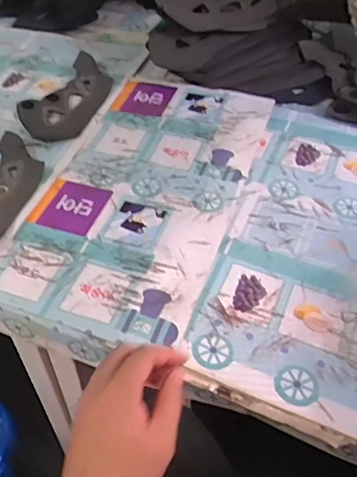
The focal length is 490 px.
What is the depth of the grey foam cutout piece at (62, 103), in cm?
80.0
